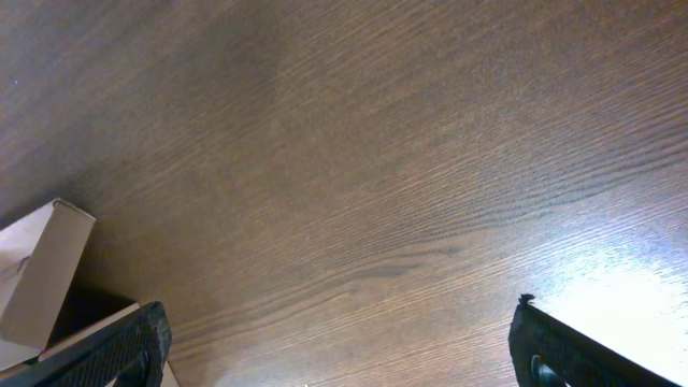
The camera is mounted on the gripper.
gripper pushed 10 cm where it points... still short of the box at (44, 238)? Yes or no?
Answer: yes
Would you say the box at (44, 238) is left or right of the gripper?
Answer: left
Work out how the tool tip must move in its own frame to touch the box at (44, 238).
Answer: left by 26.5 cm, down by 9.4 cm, forward by 18.9 cm
